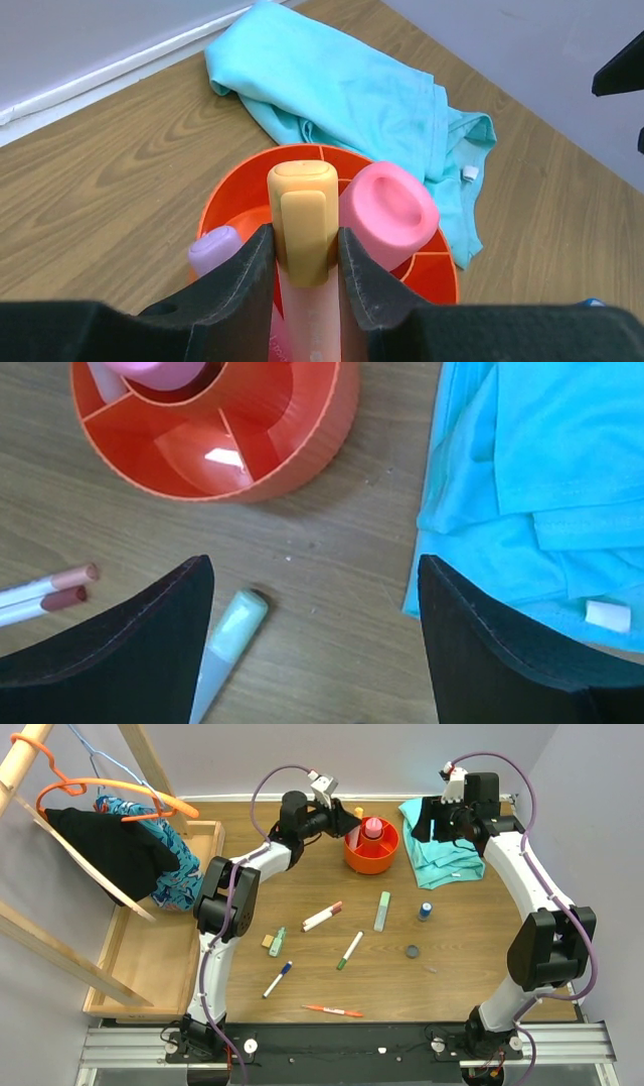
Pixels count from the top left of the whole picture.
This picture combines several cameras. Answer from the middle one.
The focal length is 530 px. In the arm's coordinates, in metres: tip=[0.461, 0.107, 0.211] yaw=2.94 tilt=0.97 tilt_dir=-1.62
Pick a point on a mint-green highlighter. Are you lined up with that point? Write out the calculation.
Mint-green highlighter: at (226, 637)
Spot straight below the gripper: (390, 553)
Offset right in the image ≈ -0.105 m
Offset up in the image ≈ -0.053 m
Image right, in the arm's axes = (cos(yaw), sin(yaw)) = (cos(2.94), sin(2.94)) = (-0.980, 0.200)
Image up, in the arm's axes = (-sin(yaw), cos(yaw)) = (-0.200, -0.980)
Move = offset right × image right + offset up × image up = -0.105 × (-0.980, 0.200) + (-0.053) × (-0.200, -0.980) = (0.113, 0.031) m
Goal = tip + move = (0.461, 0.107) + (0.113, 0.031) = (0.574, 0.138) m
Distance to move = √(0.113² + 0.031²) = 0.117 m
Lined up (within 0.02 m)? 0.117 ≥ 0.02, so no
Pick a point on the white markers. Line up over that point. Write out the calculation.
White markers: at (23, 589)
Spot straight below the gripper: (390, 553)
Offset right in the image ≈ -0.270 m
Offset up in the image ≈ -0.024 m
Image right, in the arm's axes = (cos(yaw), sin(yaw)) = (cos(2.94), sin(2.94)) = (-0.980, 0.200)
Image up, in the arm's axes = (-sin(yaw), cos(yaw)) = (-0.200, -0.980)
Move = offset right × image right + offset up × image up = -0.270 × (-0.980, 0.200) + (-0.024) × (-0.200, -0.980) = (0.269, -0.030) m
Goal = tip + move = (0.461, 0.107) + (0.269, -0.030) = (0.730, 0.077) m
Distance to move = √(0.269² + (-0.030)²) = 0.271 m
Lined up already (within 0.02 m)? 0.271 ≥ 0.02, so no
